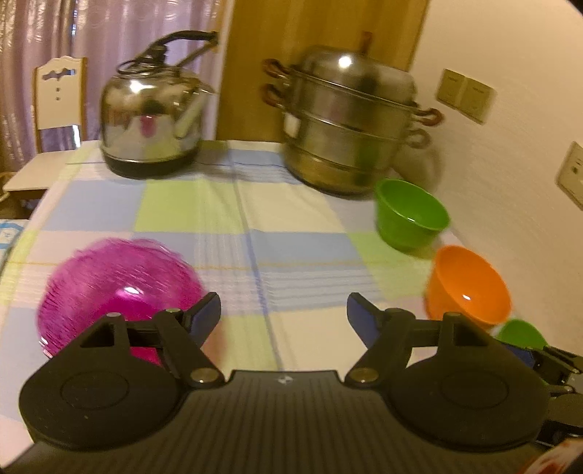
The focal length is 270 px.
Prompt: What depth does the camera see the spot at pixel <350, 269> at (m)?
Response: Approximately 0.396 m.

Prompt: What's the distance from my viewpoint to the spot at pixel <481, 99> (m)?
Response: I'd estimate 0.430 m.

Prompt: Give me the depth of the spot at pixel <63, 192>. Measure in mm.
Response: 387 mm.

